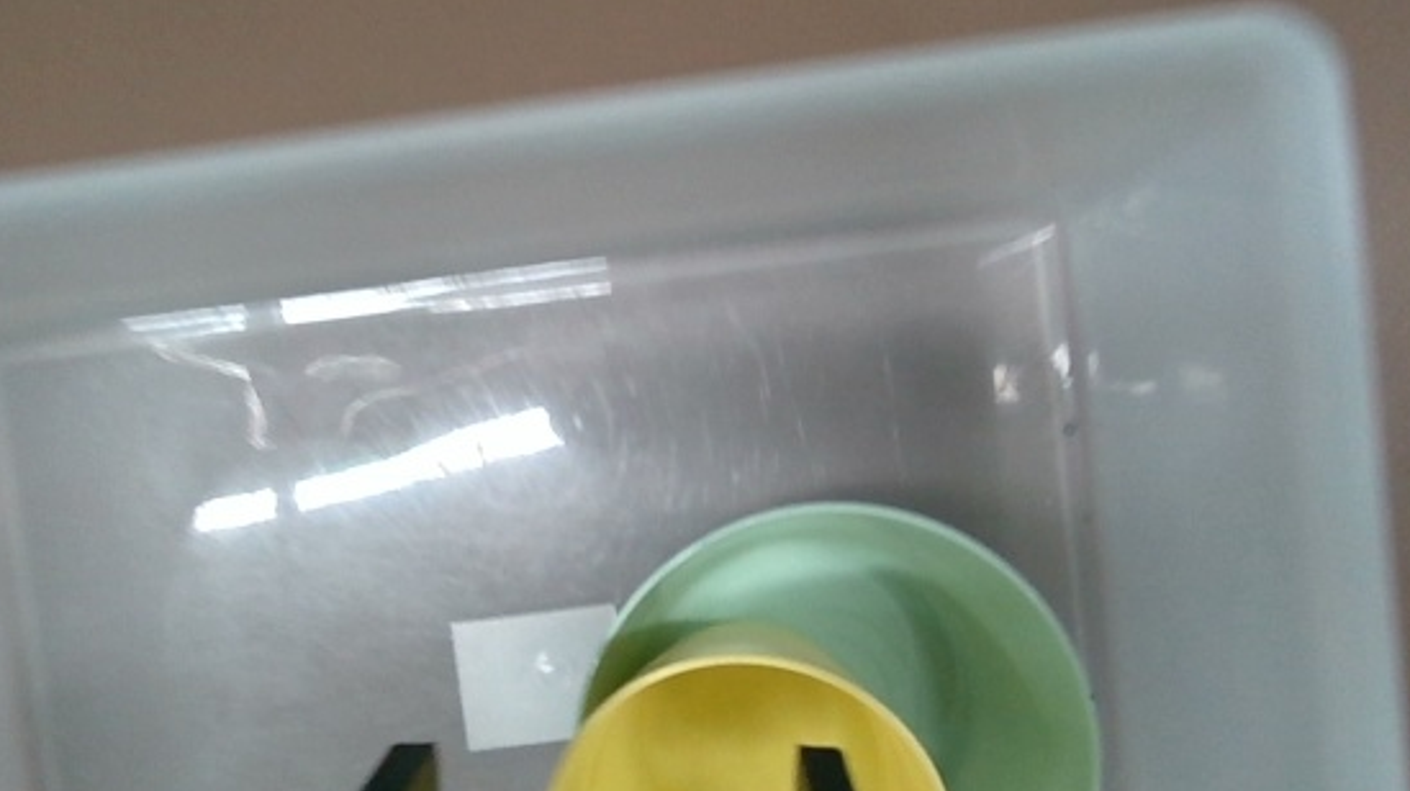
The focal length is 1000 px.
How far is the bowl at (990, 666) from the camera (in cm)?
22.9
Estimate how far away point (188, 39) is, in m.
0.27
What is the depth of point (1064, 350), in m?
0.27
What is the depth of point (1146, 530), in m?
0.24
